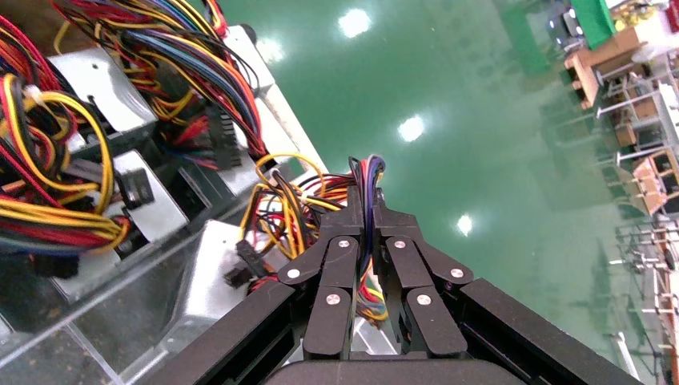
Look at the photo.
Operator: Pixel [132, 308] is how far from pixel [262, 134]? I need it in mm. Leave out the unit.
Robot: 206
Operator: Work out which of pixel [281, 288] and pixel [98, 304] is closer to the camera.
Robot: pixel [281, 288]
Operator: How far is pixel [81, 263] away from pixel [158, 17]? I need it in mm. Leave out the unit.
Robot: 174
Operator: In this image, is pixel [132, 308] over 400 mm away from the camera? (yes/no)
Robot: No.
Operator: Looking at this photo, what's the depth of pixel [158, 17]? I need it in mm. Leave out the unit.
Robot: 247
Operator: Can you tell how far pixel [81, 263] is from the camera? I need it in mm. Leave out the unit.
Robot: 204
